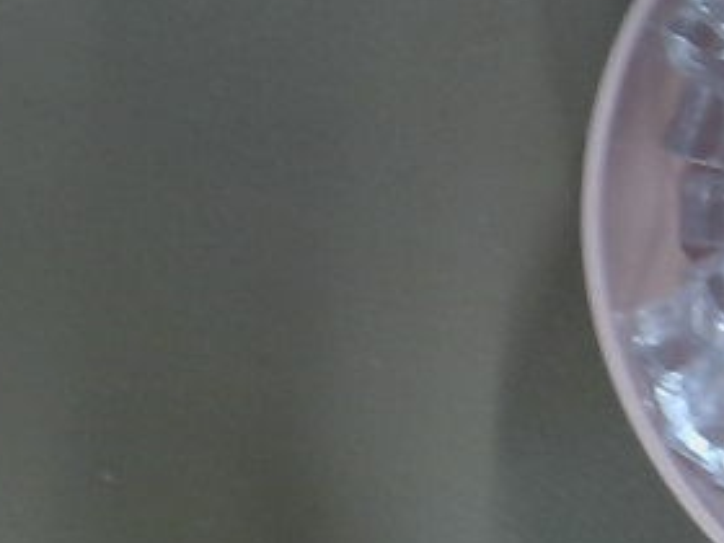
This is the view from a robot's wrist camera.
What is the distance between the surface at column 518, row 365 and the surface at column 96, row 11, measured point to point?
Answer:
0.164 m.
For this image, determine the depth of the surface at column 381, row 355.
Answer:
0.357 m.
If I drew a straight line from the surface at column 645, row 489 to the surface at column 153, row 505, how long would it be?
Answer:
0.145 m.
How far from the camera would you say the surface at column 182, row 528 is?
Answer:
0.360 m.
Please verify whether the lens is less than 0.3 m from the surface at column 645, row 489. Return a boolean.
Answer:
False
which is deeper the surface at column 665, row 340 or the surface at column 153, row 505
Answer:
The surface at column 153, row 505.
Are the camera and the surface at column 96, row 11 less than 0.2 m apart? Return a boolean.
Answer:
False
